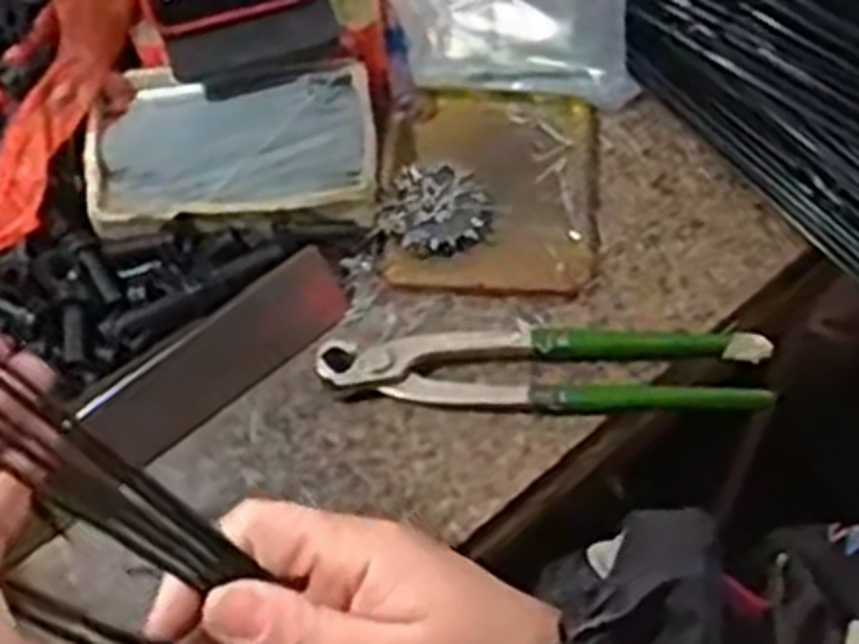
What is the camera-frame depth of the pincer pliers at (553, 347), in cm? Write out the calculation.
Edges: (318, 376), (773, 393)
Physical size across the view ≈ 20.4 cm
Apparent size = sqrt((773 - 318)^2 + (393 - 376)^2) = 455 px
Focal length ≈ 1220 px
Distance from the camera = focal length * physical size / apparent size = 1220 * 20.4 / 455 = 54.7 cm
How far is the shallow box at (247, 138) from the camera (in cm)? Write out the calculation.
Edges: (83, 157), (377, 136)
Physical size across the view ≈ 13.8 cm
Apparent size = sqrt((377 - 83)^2 + (157 - 136)^2) = 295 px
Distance from the camera = focal length * physical size / apparent size = 1220 * 13.8 / 295 = 57.1 cm
